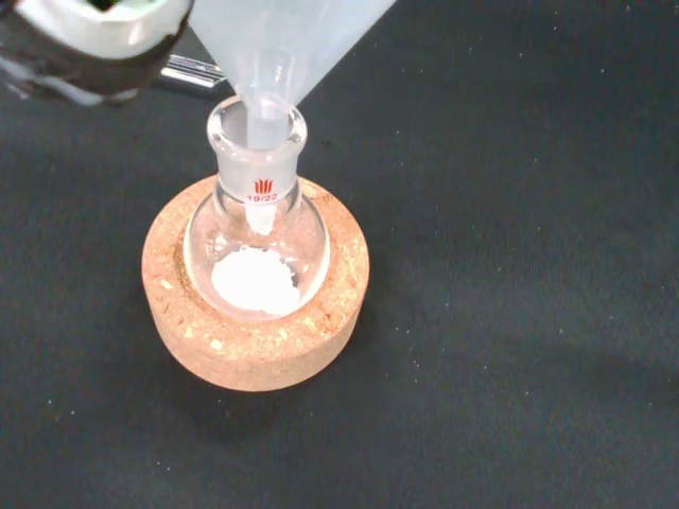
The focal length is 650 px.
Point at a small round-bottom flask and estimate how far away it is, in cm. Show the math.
Pixel: (256, 238)
Edge pixels: (202, 202), (323, 224)
Apparent span = √((323 − 202)² + (224 − 202)²) = 123 px
Real span ≈ 4.1 cm
Depth = focal length × real span / apparent span = 650 × 4.1 / 123 = 21.7 cm
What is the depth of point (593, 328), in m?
0.265
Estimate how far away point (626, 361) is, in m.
0.259
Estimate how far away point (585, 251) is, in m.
0.285
